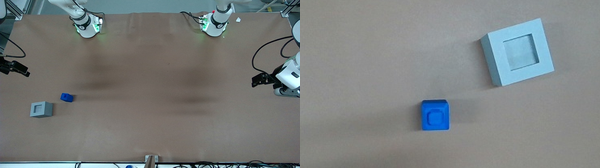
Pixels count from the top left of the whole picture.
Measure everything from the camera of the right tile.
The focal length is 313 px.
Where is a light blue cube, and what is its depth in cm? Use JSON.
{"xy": [517, 52], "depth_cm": 51.8}
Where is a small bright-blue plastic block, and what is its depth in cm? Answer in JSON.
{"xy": [434, 115], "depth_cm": 51.5}
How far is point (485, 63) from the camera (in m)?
0.586
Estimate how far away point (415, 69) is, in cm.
58.4
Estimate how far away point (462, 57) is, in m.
0.585
